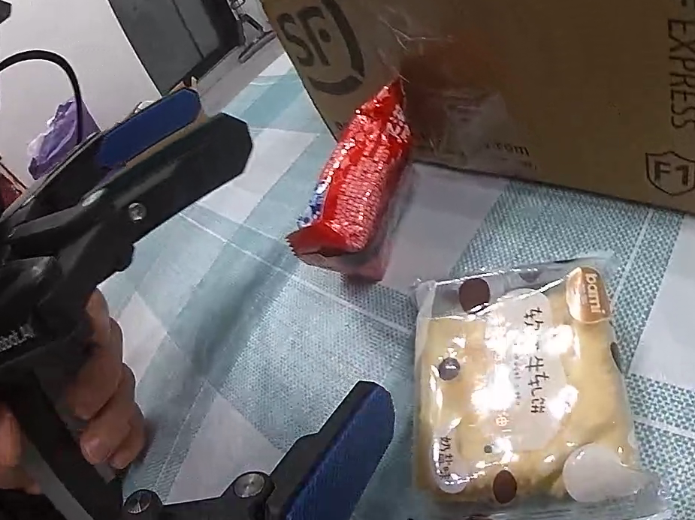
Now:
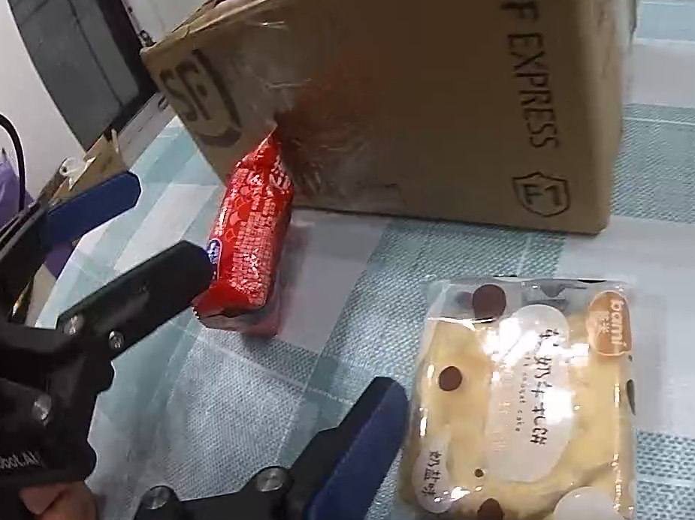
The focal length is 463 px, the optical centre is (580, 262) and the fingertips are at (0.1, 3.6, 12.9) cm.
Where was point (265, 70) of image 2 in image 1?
[402, 22]
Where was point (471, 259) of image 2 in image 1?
[591, 227]
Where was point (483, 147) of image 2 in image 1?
[623, 121]
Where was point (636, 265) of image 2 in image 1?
out of view
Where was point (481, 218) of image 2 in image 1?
[604, 190]
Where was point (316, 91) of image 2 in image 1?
[453, 49]
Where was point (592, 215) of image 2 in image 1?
out of view
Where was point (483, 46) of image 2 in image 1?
[640, 26]
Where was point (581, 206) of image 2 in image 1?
out of view
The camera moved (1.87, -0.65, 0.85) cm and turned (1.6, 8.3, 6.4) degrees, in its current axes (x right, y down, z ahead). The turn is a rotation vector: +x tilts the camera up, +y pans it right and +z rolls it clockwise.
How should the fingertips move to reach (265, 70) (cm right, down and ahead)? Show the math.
Match in image 1: (402, 22)
Lens distortion: too large to triangulate
Depth ~ 13.0 cm
Right of the camera ~ -11.6 cm
Down from the camera ~ -7.1 cm
From the fingertips = (right, down, depth) - fingertips = (-11.6, -7.1, 13.0) - (0.1, 3.6, 12.9) = (-11.7, -10.7, 0.1) cm
If I closed now, would that point be between the fingertips? no
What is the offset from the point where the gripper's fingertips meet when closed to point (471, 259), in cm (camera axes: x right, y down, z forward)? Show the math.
Match in image 1: (591, 227)
Lens distortion: small
Without the rotation = (591, 227) rotated by (-1.6, -8.3, -6.4) degrees = (521, 243)
Parallax in x = 521 - 471 = 50 px
Pixels from centre = 521 - 580 = -59 px
Depth = (focal length * move right - pixels from centre * move ahead) / parallax = (463 * 1.87 - (-59) * 0.85) / 50 = (865.81 - (-50.15)) / 50 = 915.96 / 50 = 18.3 cm
Right of the camera = (x - centre x) * depth / focal length = (471 - 580) * 18.3 / 463 = -4.3 cm
Down from the camera = (y - centre y) * depth / focal length = (259 - 262) * 18.3 / 463 = -0.1 cm
From the fingertips = (right, down, depth) - fingertips = (-4.3, -0.1, 18.3) - (0.1, 3.6, 12.9) = (-4.4, -3.7, 5.4) cm
If I closed now, would that point be between the fingertips? no
